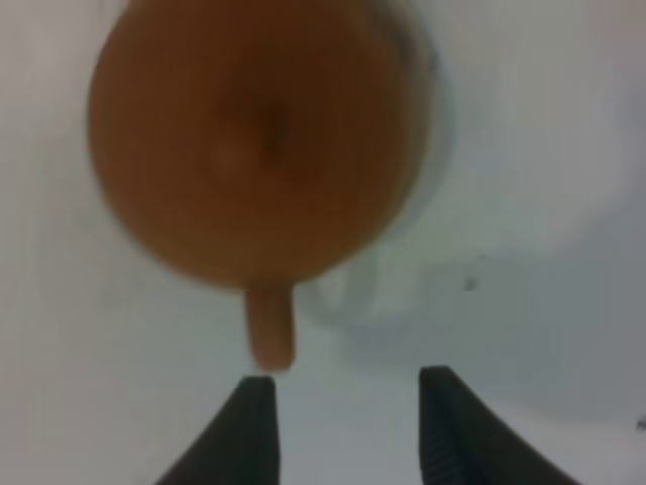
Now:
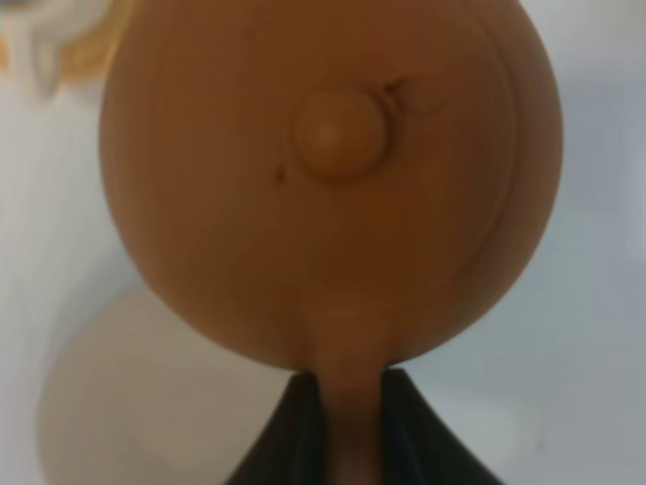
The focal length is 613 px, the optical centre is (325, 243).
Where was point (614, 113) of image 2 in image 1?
out of view
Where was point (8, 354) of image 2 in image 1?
[79, 30]
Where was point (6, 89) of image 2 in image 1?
out of view
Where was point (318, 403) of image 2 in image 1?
on the gripper
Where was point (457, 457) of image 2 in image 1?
on the gripper
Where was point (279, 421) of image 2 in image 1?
on the gripper
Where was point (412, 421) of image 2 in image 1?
on the gripper
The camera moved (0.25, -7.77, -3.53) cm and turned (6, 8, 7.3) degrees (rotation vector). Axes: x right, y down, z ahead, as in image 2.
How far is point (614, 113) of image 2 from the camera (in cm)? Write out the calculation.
Match in image 1: out of view, so can't triangulate
Estimated depth: about 26.3 cm
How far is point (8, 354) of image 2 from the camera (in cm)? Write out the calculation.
Match in image 1: (79, 30)
Lens distortion: small
Without the rotation = (79, 30) rotated by (-6, -8, -7.3) degrees = (-41, 127)
Parallax in y = 127 - 354 = -227 px
Pixels from centre = 127 - 243 = -116 px
Depth = (focal length * move down - pixels from centre * move ahead) / parallax = (613 * (-7.77) - (-116) * (-3.53)) / (-227) = (-4763.01 - 409.48) / (-227) = -5172.49 / (-227) = 22.8 cm
